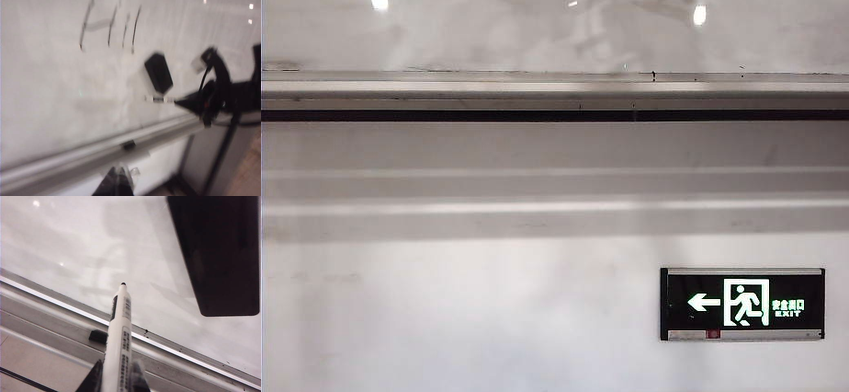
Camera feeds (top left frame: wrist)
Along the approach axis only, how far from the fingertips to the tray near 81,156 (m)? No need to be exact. 0.26 m
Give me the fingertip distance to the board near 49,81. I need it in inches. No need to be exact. 11 in
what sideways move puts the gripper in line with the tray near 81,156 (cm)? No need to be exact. 12 cm to the left
